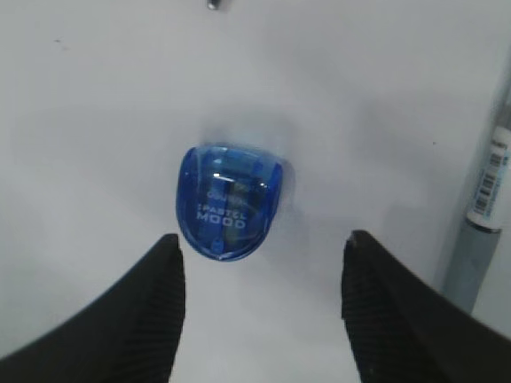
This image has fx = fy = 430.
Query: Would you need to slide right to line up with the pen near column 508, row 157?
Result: yes
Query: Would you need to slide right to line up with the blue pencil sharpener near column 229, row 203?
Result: no
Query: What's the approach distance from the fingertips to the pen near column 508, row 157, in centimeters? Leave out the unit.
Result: 2.6
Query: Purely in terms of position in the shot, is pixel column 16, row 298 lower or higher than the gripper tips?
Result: lower
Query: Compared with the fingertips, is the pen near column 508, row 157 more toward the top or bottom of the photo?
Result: top
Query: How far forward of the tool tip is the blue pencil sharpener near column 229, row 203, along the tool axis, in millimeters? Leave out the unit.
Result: 30
